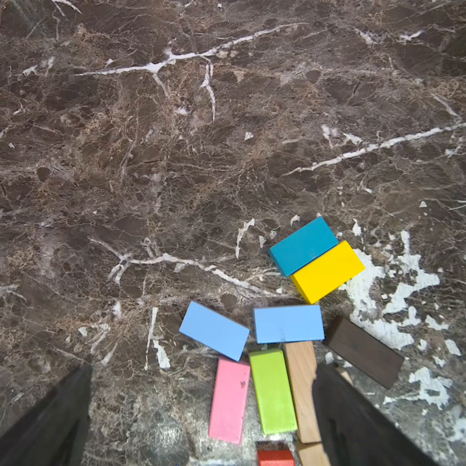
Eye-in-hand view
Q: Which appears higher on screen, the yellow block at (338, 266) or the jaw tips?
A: In the image, the yellow block at (338, 266) appears higher than the jaw tips.
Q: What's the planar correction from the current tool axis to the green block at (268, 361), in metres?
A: Aligning the claw with the green block at (268, 361) in the tool frame takes 0.059 m to the right and 0.114 m down.
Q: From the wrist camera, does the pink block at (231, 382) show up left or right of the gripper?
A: Right, no doubt.
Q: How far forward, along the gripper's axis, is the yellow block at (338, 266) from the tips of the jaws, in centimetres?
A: About 14.3 cm along the axis.
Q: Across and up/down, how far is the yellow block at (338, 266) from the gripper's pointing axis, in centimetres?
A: To center the yellow block at (338, 266) on the tool axis, the gripper moves 12.8 cm to the right and 5.0 cm down.
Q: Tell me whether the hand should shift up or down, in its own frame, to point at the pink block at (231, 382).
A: To aim directly at the pink block at (231, 382), the end effector must shift, in its own frame, down.
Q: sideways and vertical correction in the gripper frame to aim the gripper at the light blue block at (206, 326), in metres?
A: The sideways and vertical offset from the gripper's axis to the light blue block at (206, 326) is 0.004 m to the right and 0.095 m down.
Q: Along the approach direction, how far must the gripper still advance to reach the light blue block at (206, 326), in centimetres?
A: Close to 11.8 cm.
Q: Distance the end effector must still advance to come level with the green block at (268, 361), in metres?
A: 0.097 m forward.
